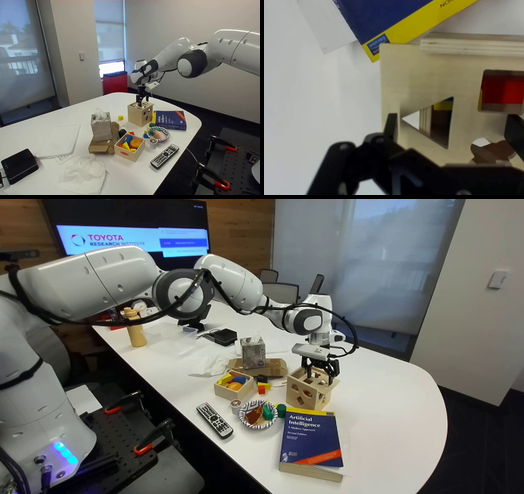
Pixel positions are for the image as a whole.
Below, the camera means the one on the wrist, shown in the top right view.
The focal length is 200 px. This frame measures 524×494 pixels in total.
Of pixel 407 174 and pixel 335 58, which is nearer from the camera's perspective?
pixel 407 174

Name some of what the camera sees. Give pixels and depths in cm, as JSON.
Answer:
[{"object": "box wall", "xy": [489, 45], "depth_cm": 13.0}]

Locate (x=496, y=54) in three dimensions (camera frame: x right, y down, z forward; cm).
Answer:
(7.1, -3.0, 13.1)

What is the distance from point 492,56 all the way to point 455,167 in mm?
89

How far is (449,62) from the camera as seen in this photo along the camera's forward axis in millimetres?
146

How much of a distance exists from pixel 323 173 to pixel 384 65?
0.091 metres

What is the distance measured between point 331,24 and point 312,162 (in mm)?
255

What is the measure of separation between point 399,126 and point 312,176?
11.72 inches

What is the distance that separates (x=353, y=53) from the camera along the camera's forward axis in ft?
0.963

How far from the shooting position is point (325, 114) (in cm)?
33.8

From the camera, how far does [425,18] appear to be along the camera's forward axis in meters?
0.219

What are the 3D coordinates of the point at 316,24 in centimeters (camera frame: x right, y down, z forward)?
(-9.4, -9.0, 25.5)

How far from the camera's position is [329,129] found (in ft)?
1.136

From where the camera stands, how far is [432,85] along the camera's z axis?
0.154 m

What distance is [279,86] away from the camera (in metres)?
0.335

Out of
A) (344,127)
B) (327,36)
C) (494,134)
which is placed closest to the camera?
(494,134)

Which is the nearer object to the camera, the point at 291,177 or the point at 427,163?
the point at 427,163

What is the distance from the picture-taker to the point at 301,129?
1.173 ft
